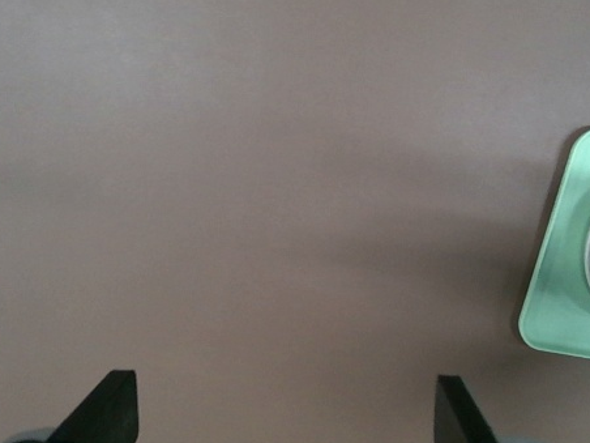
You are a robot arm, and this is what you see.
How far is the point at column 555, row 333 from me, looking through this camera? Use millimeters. Approximately 584 millimeters.
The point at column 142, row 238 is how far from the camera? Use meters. Approximately 0.553 meters.
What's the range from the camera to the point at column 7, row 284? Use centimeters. Approximately 56.1 centimeters.
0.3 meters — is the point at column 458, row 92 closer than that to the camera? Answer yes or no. No.
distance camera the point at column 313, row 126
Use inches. Approximately 20.9 inches.
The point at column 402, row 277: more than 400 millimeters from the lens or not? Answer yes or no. Yes.
